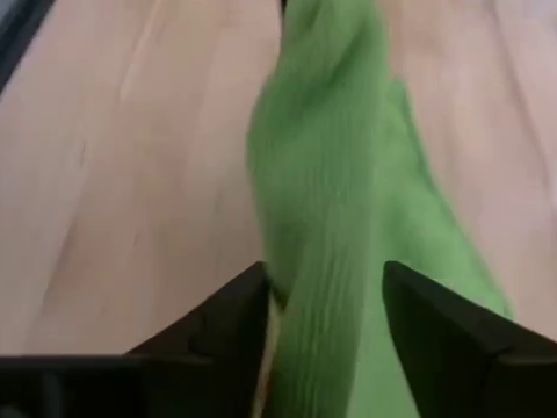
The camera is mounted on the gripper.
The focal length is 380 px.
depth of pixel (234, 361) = 7.3 centimetres
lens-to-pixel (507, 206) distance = 22.6 centimetres
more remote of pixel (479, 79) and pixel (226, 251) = pixel (479, 79)
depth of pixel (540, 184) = 23.9 centimetres
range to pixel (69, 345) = 15.7 centimetres
